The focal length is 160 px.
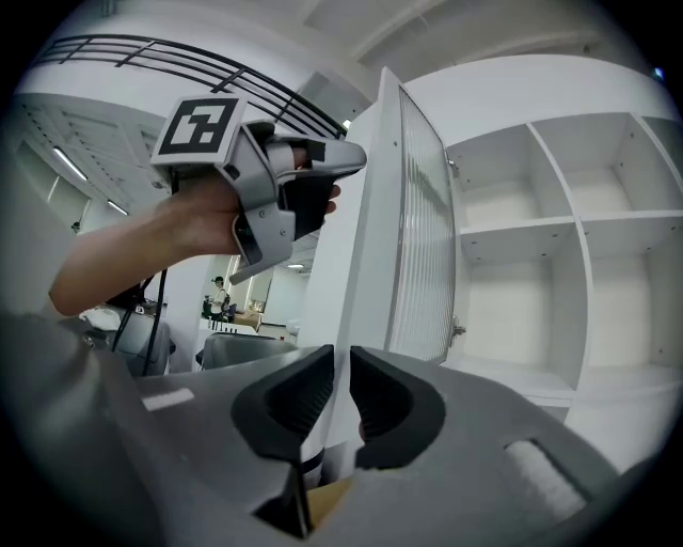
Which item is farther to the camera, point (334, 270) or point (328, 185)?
point (334, 270)

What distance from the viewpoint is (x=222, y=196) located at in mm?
98

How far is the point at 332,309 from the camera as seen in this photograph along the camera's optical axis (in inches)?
39.41

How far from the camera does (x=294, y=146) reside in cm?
11.0

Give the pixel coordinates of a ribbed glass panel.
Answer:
(416, 214)

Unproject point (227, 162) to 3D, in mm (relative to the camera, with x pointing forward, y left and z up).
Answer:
(78, 73, 69)

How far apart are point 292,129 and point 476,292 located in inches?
89.52

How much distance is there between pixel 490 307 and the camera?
38.0 cm

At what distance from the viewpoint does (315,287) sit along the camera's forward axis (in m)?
1.237

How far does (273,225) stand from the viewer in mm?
120

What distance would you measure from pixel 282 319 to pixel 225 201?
6.333m

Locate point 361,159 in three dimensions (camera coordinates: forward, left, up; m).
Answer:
(0.144, -0.019, 0.112)

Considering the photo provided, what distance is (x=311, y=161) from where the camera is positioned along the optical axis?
11.5 cm

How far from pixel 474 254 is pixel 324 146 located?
472mm

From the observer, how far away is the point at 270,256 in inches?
4.89

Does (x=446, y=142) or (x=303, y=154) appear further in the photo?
(x=446, y=142)

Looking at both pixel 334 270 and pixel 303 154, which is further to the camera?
pixel 334 270

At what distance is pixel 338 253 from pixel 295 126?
67.86 inches
